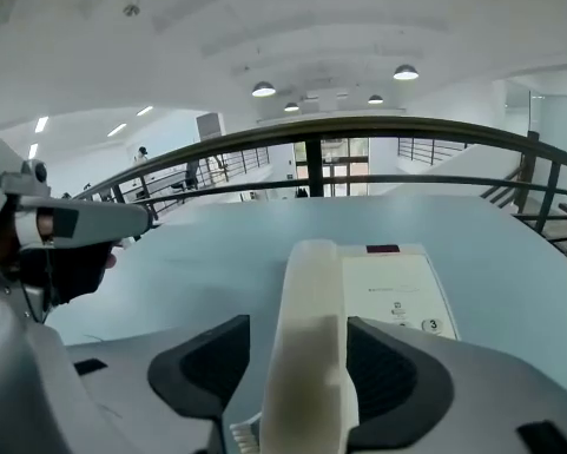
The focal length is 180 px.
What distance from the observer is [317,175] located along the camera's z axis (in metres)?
0.70

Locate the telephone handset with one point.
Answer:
(308, 368)

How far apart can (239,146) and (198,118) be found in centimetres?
595.5

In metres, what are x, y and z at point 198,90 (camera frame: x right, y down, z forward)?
(-2.231, -3.468, 3.717)

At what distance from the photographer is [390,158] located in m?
5.94

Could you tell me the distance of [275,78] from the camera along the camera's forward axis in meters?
4.82

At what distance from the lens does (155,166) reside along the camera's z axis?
2.792 ft

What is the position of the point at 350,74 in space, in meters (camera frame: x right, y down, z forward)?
(2.011, -4.853, 4.372)

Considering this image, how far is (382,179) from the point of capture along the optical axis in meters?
0.70

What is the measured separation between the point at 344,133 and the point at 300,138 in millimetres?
174

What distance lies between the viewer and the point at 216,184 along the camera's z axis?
5.00 m

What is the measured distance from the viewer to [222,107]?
4688 millimetres

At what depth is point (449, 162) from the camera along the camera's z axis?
165.9cm

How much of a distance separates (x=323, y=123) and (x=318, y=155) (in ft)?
0.40

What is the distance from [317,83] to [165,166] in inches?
247.64
